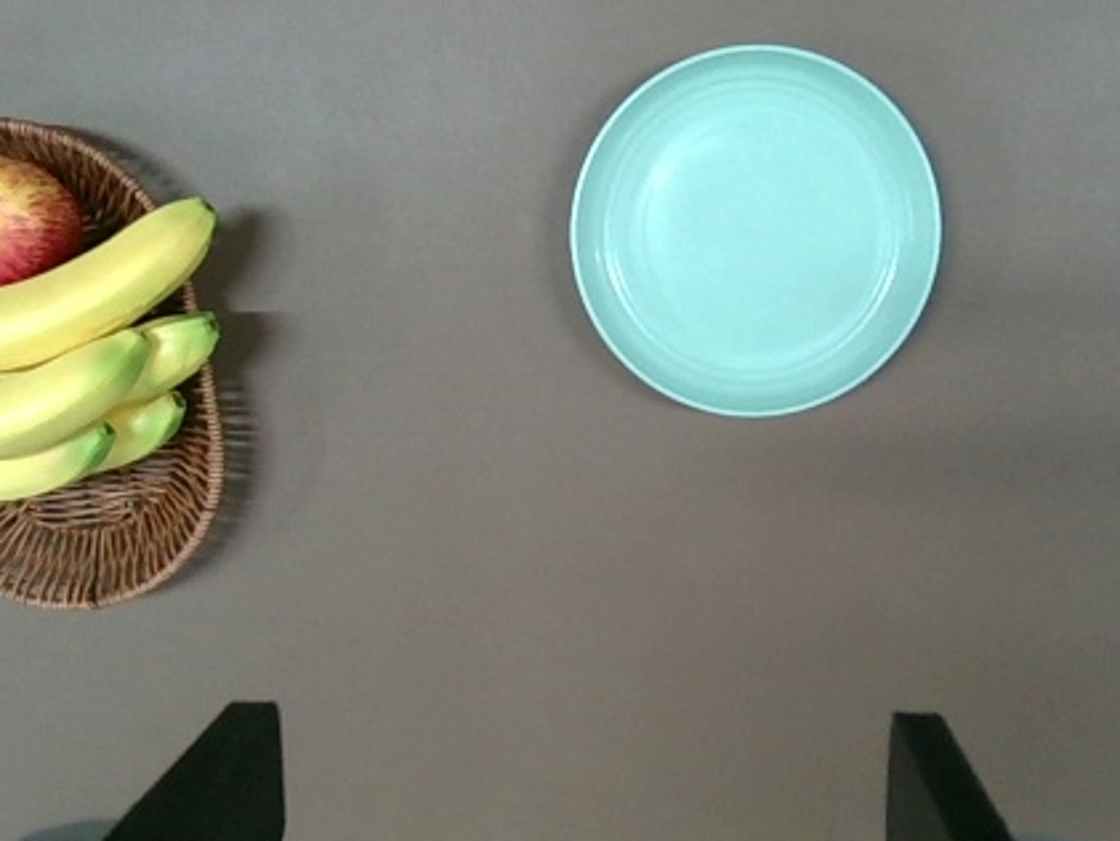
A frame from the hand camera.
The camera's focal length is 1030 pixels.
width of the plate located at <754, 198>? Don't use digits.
Twenty centimetres.

